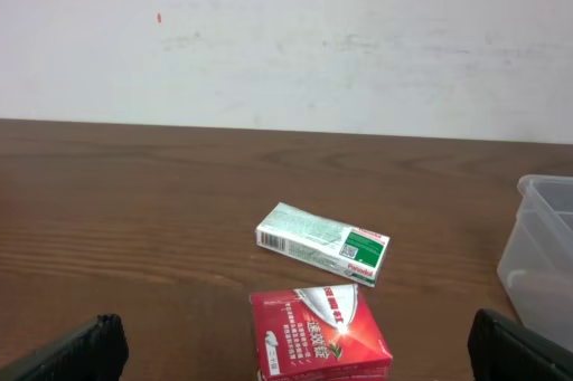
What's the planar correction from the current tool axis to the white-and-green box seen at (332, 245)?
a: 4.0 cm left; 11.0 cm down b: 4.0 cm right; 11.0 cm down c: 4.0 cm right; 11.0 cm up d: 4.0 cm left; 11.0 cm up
b
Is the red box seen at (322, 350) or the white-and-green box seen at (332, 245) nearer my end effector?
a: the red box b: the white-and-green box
a
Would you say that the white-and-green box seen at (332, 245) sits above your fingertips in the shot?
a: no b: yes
b
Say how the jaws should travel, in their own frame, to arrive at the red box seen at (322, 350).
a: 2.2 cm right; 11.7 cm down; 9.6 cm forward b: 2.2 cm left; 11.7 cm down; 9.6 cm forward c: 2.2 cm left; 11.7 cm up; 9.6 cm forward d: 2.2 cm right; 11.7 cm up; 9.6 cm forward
a
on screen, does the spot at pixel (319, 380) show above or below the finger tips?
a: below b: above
a
